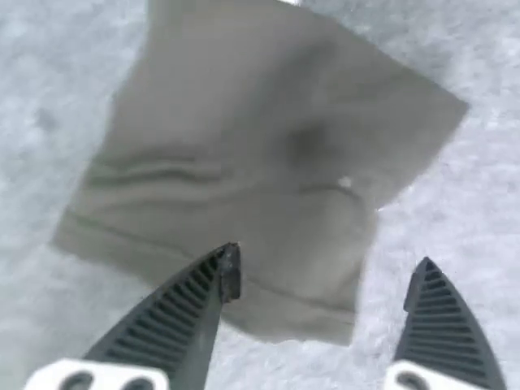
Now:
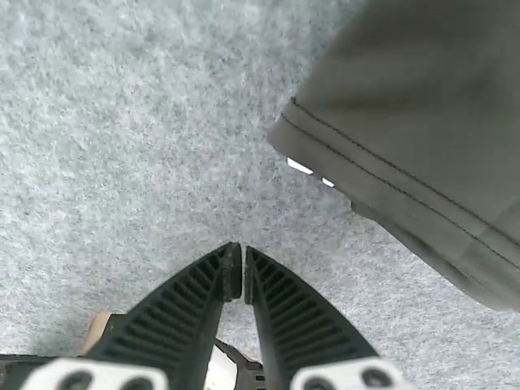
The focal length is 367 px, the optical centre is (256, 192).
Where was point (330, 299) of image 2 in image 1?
hidden
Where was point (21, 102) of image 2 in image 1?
out of view
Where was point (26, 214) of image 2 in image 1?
out of view
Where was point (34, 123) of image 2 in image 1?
out of view
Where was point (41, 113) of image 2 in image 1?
out of view
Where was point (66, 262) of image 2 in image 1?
out of view
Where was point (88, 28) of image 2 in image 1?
out of view
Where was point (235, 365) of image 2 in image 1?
out of view
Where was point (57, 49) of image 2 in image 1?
out of view
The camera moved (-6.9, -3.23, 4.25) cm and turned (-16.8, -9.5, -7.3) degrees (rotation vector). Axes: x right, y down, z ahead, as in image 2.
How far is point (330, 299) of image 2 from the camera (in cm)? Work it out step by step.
In image 1: hidden, so can't triangulate
Depth by eye ~ 23.4 cm
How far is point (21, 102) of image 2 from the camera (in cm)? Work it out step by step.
In image 1: out of view, so can't triangulate
Depth by eye ~ 18.4 cm
